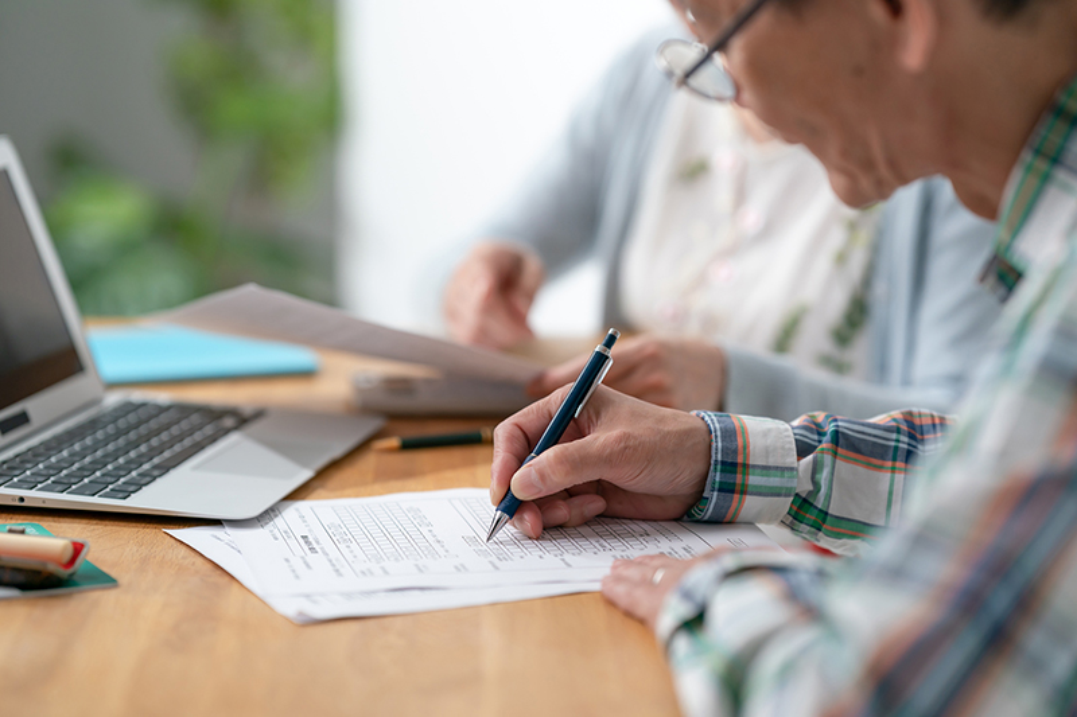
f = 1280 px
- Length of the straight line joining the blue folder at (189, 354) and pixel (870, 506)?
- approx. 70.2 centimetres
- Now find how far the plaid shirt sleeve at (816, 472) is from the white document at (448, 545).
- approx. 22.9 centimetres
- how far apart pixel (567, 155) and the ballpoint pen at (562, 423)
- approx. 85.9 centimetres
